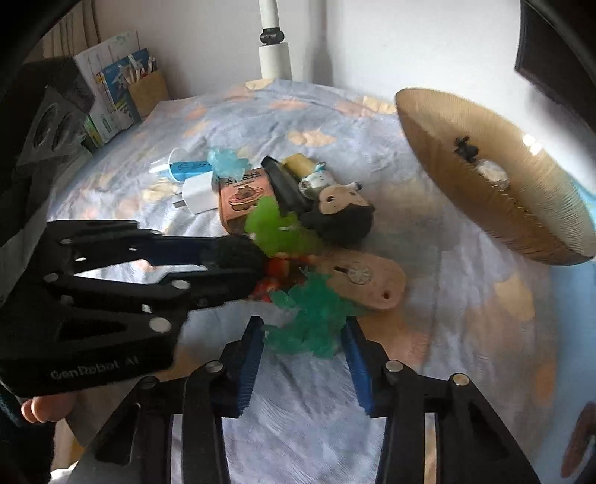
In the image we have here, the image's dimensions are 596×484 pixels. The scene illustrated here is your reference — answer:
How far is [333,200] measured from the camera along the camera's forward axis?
132 millimetres

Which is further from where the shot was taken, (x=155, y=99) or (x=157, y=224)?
(x=155, y=99)

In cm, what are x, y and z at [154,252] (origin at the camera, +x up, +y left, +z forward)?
(0.6, 8.3, 11.2)

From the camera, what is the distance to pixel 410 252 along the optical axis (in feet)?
0.49

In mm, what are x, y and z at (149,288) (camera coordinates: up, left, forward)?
(-9, 58, 74)

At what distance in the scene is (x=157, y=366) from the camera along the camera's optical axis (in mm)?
55

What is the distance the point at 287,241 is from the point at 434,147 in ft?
0.38

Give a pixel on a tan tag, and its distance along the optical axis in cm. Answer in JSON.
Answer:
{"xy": [361, 276], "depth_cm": 13.1}

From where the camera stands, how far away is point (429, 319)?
4.85 inches

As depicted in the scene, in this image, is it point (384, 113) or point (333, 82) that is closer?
point (384, 113)

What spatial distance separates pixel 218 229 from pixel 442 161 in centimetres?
17.0

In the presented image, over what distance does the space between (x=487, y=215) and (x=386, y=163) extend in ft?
0.40

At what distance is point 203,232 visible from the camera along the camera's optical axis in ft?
0.56

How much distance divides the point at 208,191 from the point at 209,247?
6.4 centimetres

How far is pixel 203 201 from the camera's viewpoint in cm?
17.2

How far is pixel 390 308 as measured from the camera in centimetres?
12.9

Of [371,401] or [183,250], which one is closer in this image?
[371,401]

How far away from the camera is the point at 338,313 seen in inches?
4.33
